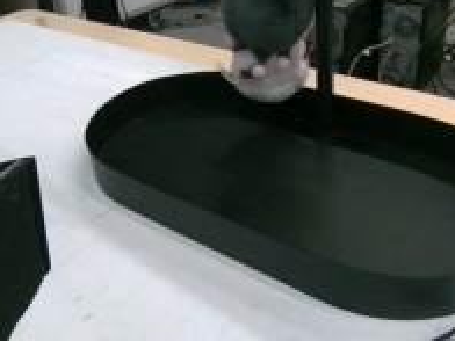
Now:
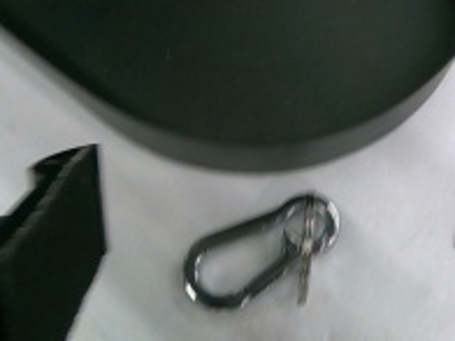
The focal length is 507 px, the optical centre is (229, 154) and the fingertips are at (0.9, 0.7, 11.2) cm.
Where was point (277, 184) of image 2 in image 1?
[443, 322]
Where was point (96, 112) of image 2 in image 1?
[312, 294]
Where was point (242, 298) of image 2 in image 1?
out of view
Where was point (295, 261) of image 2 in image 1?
out of view
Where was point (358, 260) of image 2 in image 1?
out of view
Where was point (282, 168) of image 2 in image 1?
[442, 312]
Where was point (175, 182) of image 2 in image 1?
[376, 328]
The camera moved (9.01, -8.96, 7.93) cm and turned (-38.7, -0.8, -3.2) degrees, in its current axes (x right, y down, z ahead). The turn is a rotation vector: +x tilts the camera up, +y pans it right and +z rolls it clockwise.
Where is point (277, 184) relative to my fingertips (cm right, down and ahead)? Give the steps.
Match in image 1: (443, 322)
Lens distortion: small
Without the rotation = (443, 322) rotated by (38.7, 0.8, 3.2) degrees = (453, -22)
Parallax in y = -22 - 184 = -206 px
Pixels from centre = -22 - 154 = -176 px
Depth = (focal length · move down - pixels from centre · move ahead) / parallax = (507 · (-8.96) - (-176) · 7.93) / (-206) = (-4542.72 - (-1395.68)) / (-206) = -3147.04 / (-206) = 15.3 cm
Right of the camera = (x - centre x) · depth / focal length = (277 - 229) · 15.3 / 507 = 1.4 cm
Down from the camera = (y - centre y) · depth / focal length = (184 - 154) · 15.3 / 507 = 0.9 cm
From the fingertips = (right, down, depth) - fingertips = (1.4, 0.9, 15.3) - (0.9, 0.7, 11.2) = (0.5, 0.2, 4.1) cm
If I closed now, would that point be between the fingertips? no
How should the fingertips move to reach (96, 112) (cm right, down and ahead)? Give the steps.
Match in image 1: (312, 294)
Lens distortion: small
Without the rotation = (312, 294) rotated by (38.7, 0.8, 3.2) degrees = (325, -59)
Parallax in x = 325 - 96 = 229 px
Pixels from centre = 325 - 229 = 96 px
Depth = (focal length · move right - pixels from centre · move ahead) / parallax = (507 · 9.01 - 96 · 7.93) / 229 = (4568.07 - 761.28) / 229 = 3806.79 / 229 = 16.6 cm
Right of the camera = (x - centre x) · depth / focal length = (96 - 229) · 16.6 / 507 = -4.4 cm
Down from the camera = (y - centre y) · depth / focal length = (112 - 154) · 16.6 / 507 = -1.4 cm
From the fingertips = (right, down, depth) - fingertips = (-4.4, -1.4, 16.6) - (0.9, 0.7, 11.2) = (-5.3, -2.1, 5.4) cm
If I closed now, would that point be between the fingertips? no
